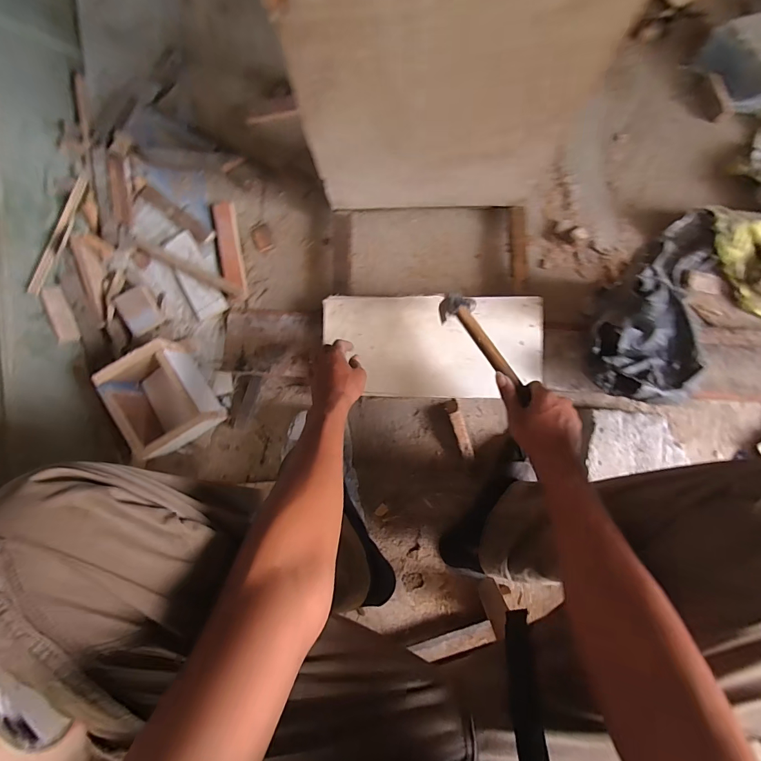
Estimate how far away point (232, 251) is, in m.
0.759
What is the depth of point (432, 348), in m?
0.654
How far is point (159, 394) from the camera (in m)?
0.627
